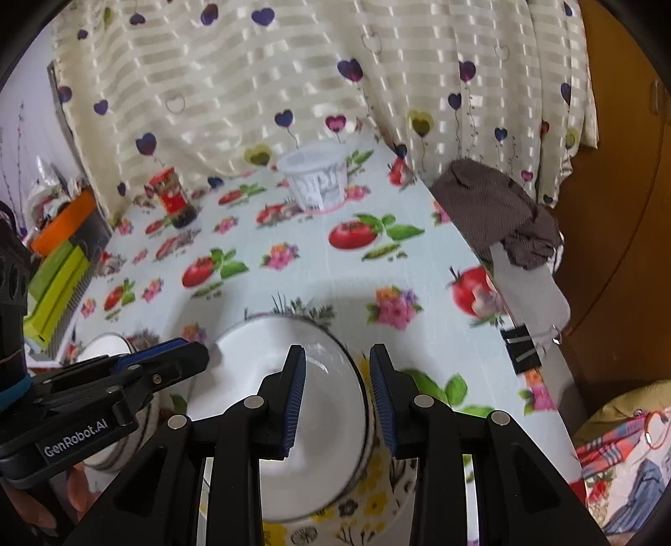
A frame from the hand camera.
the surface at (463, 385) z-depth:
19.2 cm
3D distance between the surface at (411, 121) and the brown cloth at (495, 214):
30.4 cm
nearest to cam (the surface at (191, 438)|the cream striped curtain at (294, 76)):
the surface at (191, 438)
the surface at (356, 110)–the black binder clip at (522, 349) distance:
59.1 cm
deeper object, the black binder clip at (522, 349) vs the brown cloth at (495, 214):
the brown cloth
